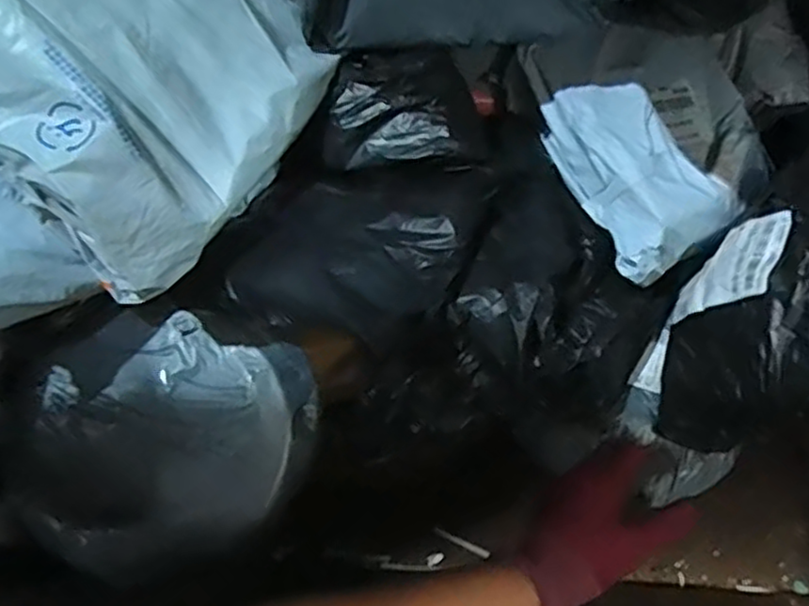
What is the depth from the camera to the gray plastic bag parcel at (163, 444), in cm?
63.4
